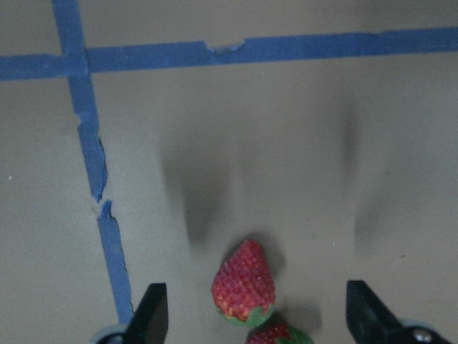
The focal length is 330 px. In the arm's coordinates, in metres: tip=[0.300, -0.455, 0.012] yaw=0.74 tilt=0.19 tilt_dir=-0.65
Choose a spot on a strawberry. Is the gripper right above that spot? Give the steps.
Strawberry: at (242, 287)
Going straight down, the gripper lands at: (255, 292)
Offset right in the image ≈ -0.007 m
Offset up in the image ≈ 0.007 m
Image right, in the arm's axes = (cos(yaw), sin(yaw)) = (cos(0.74), sin(0.74)) = (0.738, 0.674)
Image up, in the arm's axes = (-sin(yaw), cos(yaw)) = (-0.674, 0.738)
Move = offset right · image right + offset up · image up = -0.007 · (0.738, 0.674) + 0.007 · (-0.674, 0.738) = (-0.010, 0.000) m
New position = tip + move = (0.300, -0.455) + (-0.010, 0.000) = (0.290, -0.455) m
Distance to move = √((-0.010)² + 0.000²) = 0.010 m
Lined up (within 0.02 m)? 0.010 < 0.02, so yes
